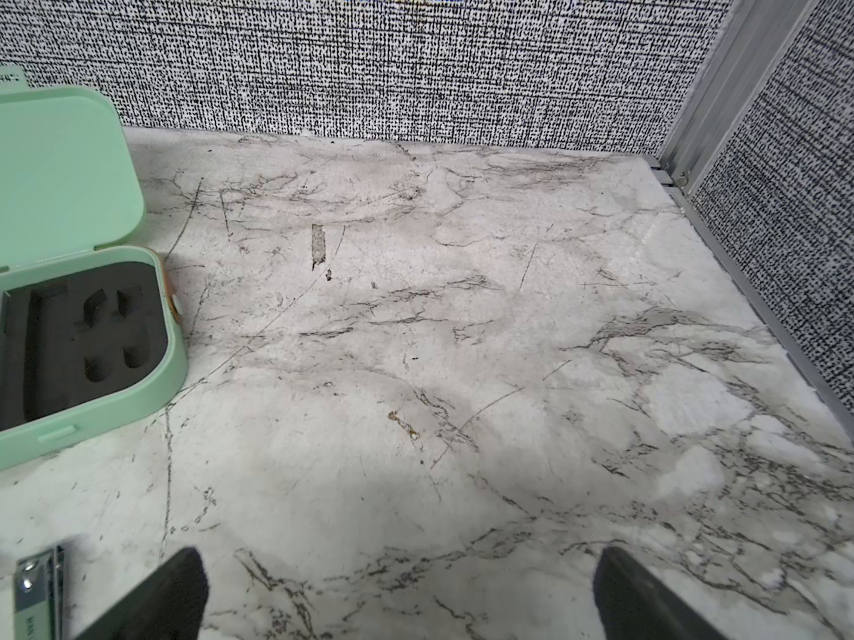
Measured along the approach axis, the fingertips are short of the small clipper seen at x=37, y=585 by 27 millimetres.
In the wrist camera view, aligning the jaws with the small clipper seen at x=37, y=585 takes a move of 129 millimetres left and 45 millimetres down.
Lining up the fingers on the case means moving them 208 millimetres left and 59 millimetres up.
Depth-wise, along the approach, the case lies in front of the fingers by 168 millimetres.
